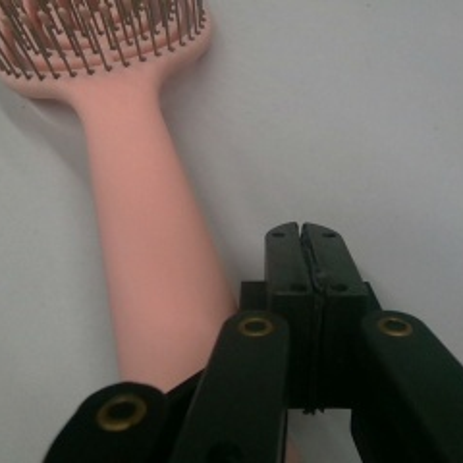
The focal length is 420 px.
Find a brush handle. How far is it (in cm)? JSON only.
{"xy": [168, 290], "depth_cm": 8.5}
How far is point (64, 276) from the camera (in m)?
0.113
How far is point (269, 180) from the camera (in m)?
0.127
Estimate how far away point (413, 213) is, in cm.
12.4
